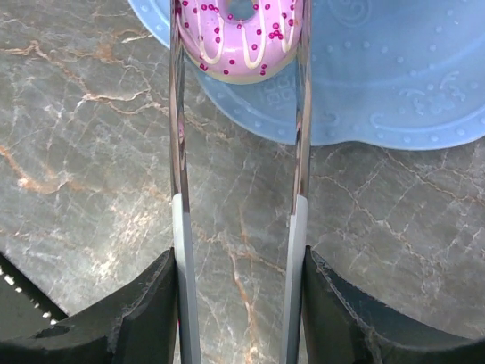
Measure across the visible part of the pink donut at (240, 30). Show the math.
Actual span ≈ 5.3 cm
Edges: (183, 42), (298, 42)
Apparent span = 298 - 183 = 115 px
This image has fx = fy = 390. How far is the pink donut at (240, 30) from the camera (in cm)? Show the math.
Distance = focal length * actual span / apparent span = 390 * 5.3 / 115 = 18.0 cm
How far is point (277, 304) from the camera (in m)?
0.216
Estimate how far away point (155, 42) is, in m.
0.223
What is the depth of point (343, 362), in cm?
8.2
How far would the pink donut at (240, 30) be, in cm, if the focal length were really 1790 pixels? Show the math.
Distance = focal length * actual span / apparent span = 1790 * 5.3 / 115 = 82.5 cm
